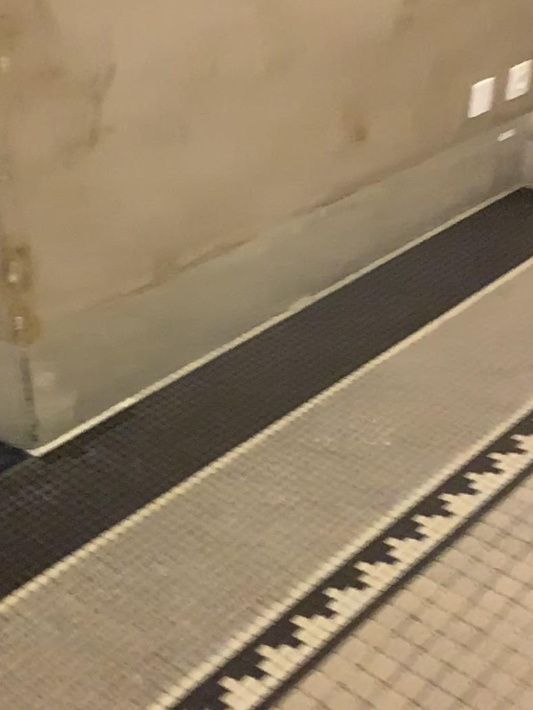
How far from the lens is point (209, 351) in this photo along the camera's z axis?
7.35ft

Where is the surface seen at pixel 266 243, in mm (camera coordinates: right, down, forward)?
(-2, -232, 2282)

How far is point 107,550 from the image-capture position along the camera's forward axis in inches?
66.6

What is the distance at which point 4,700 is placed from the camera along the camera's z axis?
1425mm

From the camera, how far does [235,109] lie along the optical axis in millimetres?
2043

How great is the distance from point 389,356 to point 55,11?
970 millimetres

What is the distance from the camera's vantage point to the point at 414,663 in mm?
1518

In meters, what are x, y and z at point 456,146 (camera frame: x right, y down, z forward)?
(0.47, -0.52, 2.76)

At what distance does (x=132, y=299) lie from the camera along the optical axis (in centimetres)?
200

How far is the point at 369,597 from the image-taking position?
1.63m

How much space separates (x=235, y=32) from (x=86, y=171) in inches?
15.8

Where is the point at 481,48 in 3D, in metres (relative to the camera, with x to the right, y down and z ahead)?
(0.52, -0.74, 2.71)

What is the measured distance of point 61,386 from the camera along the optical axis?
1.94 meters

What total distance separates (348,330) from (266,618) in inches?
34.5

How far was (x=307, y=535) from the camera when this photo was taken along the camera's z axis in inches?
68.4
